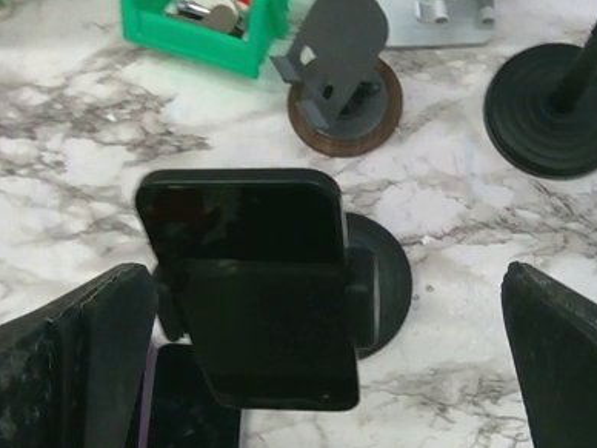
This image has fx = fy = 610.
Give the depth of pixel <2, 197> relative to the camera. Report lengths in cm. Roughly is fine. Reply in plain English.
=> Maybe 51 cm.
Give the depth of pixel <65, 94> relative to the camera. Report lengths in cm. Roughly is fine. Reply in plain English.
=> Maybe 53 cm.
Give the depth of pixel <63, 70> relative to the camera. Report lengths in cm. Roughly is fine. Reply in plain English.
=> Maybe 53 cm.
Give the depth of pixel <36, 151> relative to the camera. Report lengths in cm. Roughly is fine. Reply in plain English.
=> Maybe 52 cm.
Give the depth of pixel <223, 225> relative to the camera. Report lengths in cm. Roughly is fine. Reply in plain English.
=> Maybe 21 cm.
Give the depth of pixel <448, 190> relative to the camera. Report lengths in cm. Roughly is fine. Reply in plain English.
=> Maybe 46 cm.
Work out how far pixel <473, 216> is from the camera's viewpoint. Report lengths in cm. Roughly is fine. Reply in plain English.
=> It's 46 cm away.
